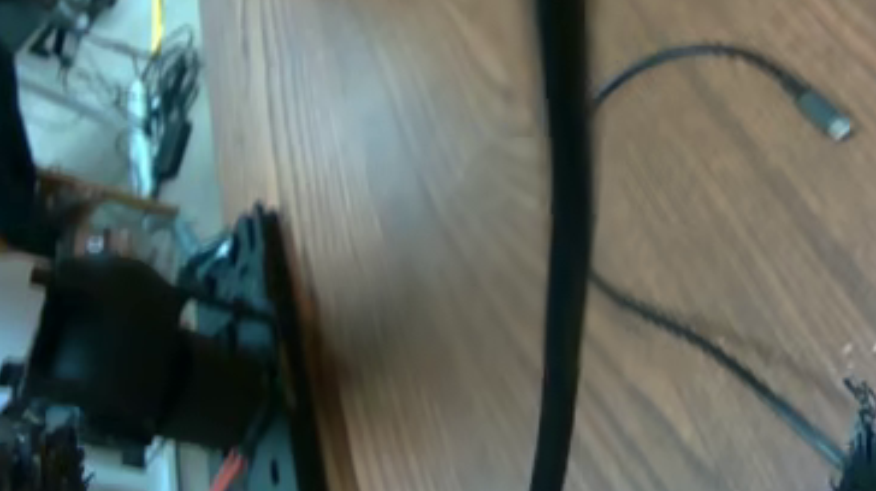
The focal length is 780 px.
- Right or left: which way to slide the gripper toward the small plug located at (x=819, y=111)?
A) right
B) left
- A
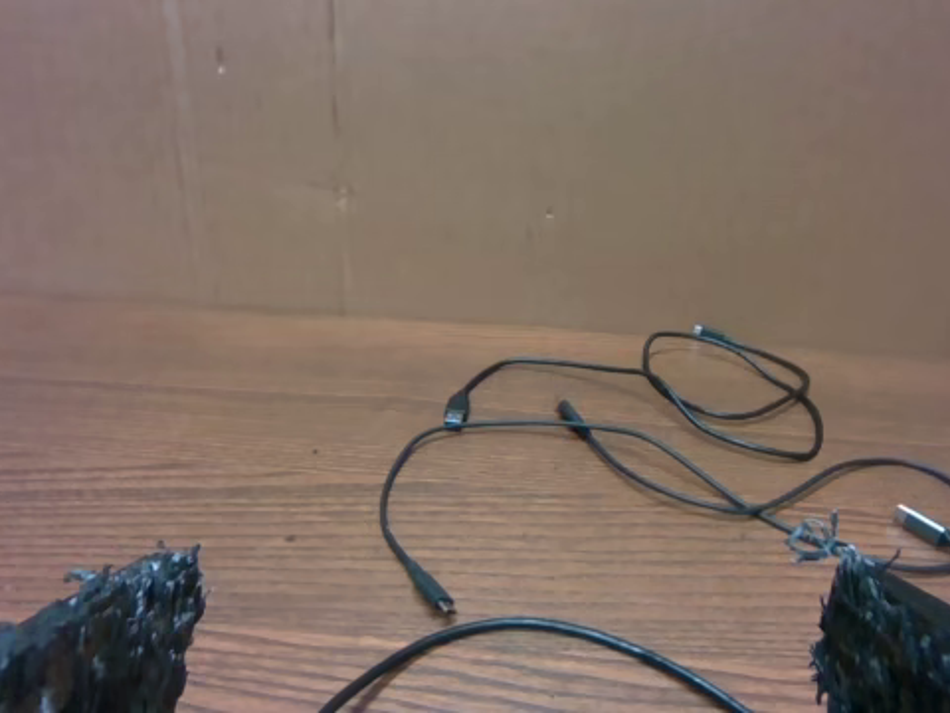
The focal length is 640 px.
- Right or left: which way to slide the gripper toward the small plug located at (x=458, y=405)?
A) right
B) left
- B
